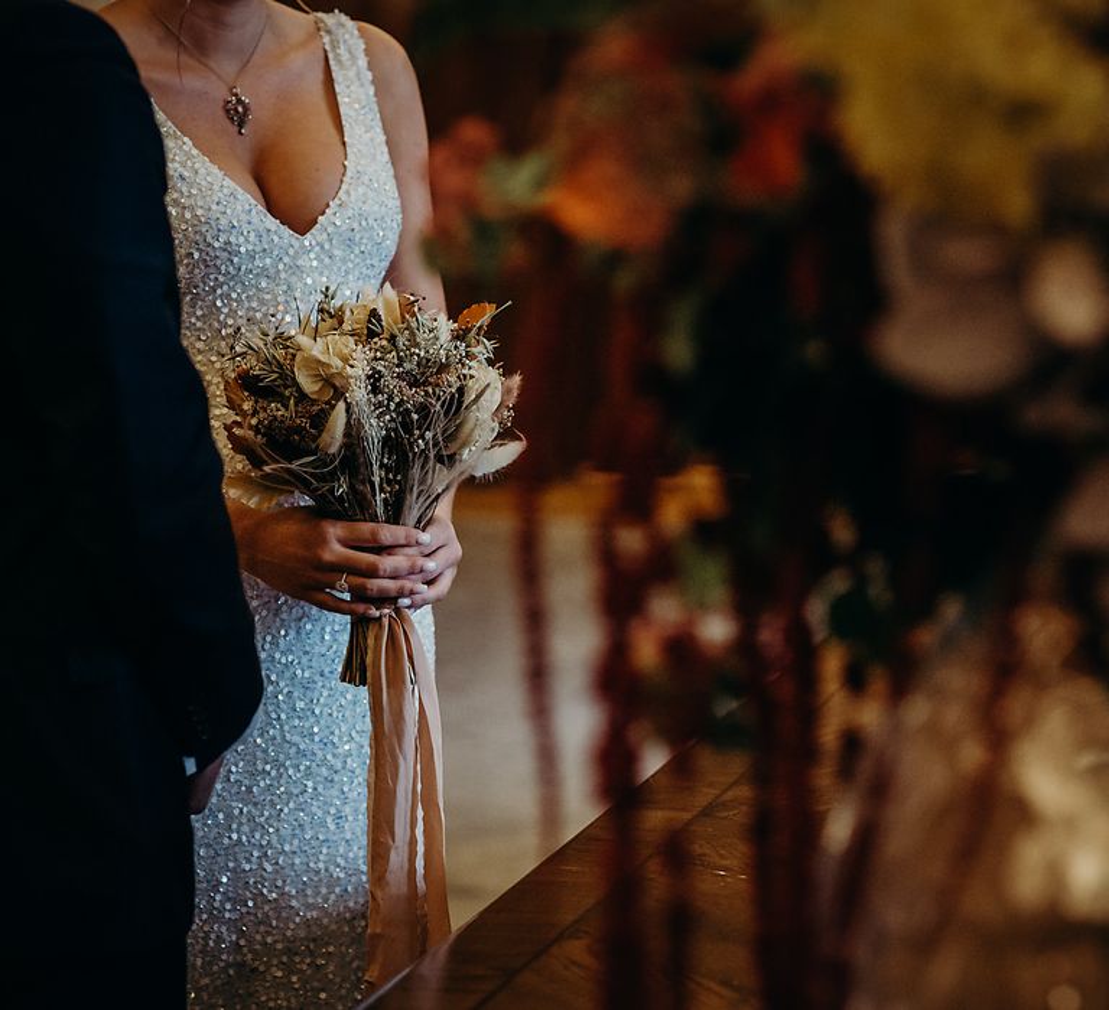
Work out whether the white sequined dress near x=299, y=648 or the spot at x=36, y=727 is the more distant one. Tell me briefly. The white sequined dress near x=299, y=648 is deeper.
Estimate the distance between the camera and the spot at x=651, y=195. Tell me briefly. The camera is 3.9 ft from the spot at x=651, y=195.
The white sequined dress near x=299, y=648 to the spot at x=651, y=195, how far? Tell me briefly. Just about 3.9 ft.
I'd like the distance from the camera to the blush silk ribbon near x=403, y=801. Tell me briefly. 6.7 ft.
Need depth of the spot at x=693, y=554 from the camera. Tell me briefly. 4.0 ft, roughly.
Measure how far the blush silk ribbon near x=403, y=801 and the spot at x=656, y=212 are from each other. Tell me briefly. Approximately 3.2 ft.
